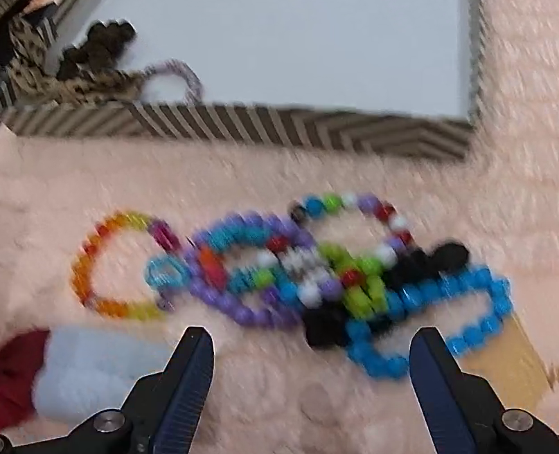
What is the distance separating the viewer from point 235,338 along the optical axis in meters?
0.192

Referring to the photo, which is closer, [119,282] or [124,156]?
[119,282]

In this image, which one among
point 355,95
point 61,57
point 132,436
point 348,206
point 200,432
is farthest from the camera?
point 61,57

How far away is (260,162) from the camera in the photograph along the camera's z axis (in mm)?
227

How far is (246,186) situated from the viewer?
223 millimetres

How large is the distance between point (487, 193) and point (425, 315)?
0.226 feet

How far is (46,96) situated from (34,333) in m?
0.167

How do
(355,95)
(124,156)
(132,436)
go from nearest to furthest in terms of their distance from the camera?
1. (132,436)
2. (355,95)
3. (124,156)

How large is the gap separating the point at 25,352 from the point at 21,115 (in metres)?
0.161

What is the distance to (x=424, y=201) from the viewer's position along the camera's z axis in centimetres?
19.8

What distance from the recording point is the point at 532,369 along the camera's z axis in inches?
6.15

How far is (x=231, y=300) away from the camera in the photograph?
19.4cm

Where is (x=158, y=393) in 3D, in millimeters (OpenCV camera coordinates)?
(-28, 37, 89)

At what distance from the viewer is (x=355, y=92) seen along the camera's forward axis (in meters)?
0.230

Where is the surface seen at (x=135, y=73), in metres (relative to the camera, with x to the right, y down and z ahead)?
(-0.091, -0.096, 0.246)

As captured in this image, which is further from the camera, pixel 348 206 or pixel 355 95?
pixel 355 95

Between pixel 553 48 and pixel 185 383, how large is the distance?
27.9 cm

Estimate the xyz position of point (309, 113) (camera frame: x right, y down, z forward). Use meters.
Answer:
(0.013, -0.052, 0.190)

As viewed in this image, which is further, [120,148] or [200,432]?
[120,148]

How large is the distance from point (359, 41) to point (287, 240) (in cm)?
14.0

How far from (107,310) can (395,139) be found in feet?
0.555

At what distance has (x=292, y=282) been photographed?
18.3 cm

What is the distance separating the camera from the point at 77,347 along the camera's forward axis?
6.90 inches
